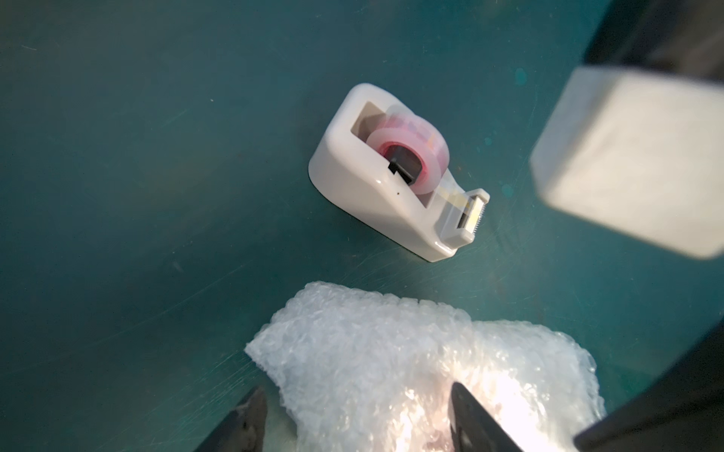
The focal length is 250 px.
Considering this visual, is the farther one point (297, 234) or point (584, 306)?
point (584, 306)

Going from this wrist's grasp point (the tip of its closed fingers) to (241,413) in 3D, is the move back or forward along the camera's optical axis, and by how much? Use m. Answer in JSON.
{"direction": "back", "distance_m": 0.020}

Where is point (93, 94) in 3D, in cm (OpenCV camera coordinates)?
(-14.8, -7.2, 14.1)

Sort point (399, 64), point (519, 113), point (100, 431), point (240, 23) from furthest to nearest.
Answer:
point (519, 113)
point (399, 64)
point (240, 23)
point (100, 431)

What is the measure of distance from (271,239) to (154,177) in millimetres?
72

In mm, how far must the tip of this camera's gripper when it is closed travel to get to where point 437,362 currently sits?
34

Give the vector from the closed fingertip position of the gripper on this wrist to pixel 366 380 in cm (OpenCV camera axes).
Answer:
(0.3, 0.6, 0.6)

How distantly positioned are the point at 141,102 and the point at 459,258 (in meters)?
0.233

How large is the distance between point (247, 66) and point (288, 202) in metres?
0.089

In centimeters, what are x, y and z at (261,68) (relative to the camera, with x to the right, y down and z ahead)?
(-6.6, -10.3, 17.0)

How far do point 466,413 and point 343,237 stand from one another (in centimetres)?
11.8

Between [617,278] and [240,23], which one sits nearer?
[240,23]

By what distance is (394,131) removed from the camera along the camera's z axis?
141 millimetres

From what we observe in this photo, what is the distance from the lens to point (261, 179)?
0.533ft

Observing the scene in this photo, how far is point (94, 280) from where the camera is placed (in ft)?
0.436

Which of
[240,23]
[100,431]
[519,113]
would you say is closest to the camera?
[100,431]

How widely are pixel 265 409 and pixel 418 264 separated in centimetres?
13.2

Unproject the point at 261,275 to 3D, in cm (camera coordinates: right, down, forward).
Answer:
(-6.1, 2.6, 15.7)

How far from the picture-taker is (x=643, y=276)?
0.893ft

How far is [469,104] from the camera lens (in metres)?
0.222

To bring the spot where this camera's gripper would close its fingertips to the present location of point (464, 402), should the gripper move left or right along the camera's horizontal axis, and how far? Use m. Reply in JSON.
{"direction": "right", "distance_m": 0.033}

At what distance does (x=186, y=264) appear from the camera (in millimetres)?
146

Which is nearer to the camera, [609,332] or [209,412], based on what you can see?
[209,412]

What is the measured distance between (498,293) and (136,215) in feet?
0.843

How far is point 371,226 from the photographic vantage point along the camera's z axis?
0.597 feet

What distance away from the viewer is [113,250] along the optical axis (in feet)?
0.447

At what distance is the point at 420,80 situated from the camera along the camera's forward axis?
0.208 m
